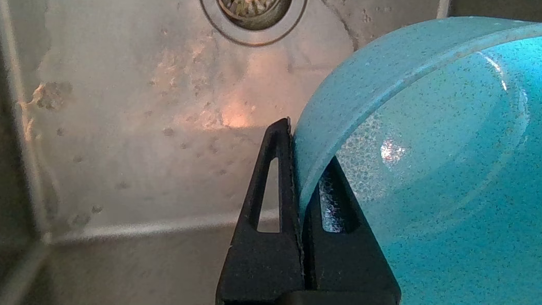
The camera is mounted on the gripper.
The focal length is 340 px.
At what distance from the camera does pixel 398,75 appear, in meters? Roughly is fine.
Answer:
Depth: 0.08m.
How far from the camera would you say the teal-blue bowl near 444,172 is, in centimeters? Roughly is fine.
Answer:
16cm from the camera.
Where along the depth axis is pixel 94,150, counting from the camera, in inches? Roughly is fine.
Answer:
I'd estimate 13in.
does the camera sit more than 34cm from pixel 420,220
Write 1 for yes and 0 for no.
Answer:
0
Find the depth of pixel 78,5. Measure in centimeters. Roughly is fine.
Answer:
Around 30cm.
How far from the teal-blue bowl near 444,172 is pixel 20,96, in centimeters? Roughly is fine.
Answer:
They're about 35cm apart.
